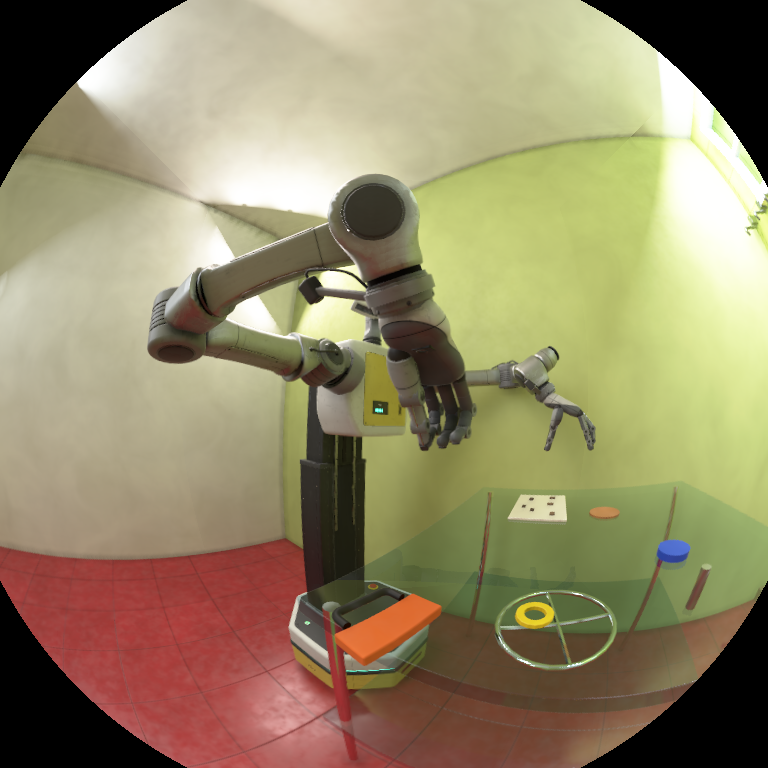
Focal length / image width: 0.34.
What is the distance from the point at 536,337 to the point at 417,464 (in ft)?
2.69

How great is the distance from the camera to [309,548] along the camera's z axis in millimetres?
790

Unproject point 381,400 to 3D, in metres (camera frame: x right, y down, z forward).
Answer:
(-0.007, 0.049, 0.772)

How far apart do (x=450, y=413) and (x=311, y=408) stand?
66.4 centimetres

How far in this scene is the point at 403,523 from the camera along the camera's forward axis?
4.057 ft

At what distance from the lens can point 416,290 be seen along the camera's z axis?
0.656 ft

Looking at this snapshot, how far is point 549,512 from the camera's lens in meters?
0.54

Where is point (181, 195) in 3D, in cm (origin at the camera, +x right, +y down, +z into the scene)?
(-162.1, -150.9, 122.9)

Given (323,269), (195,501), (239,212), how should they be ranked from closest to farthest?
(323,269) → (195,501) → (239,212)

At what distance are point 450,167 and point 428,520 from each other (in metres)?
2.16

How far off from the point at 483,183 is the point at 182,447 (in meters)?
2.57

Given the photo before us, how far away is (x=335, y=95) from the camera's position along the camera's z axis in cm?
75.7

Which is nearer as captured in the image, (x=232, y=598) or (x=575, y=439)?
(x=575, y=439)

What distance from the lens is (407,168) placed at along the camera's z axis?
4.381ft

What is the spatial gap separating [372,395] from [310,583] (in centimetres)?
77.9

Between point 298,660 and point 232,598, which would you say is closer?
point 298,660

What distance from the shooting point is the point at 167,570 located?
91.9cm

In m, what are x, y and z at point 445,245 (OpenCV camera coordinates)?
(0.351, -0.790, 1.311)

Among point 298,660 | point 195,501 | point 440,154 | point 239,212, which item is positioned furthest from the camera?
point 239,212

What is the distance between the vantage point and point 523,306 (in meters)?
1.02

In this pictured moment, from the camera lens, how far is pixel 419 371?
27.7 centimetres

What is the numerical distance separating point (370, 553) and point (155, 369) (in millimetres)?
1791

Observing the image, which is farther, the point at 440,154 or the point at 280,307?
the point at 280,307
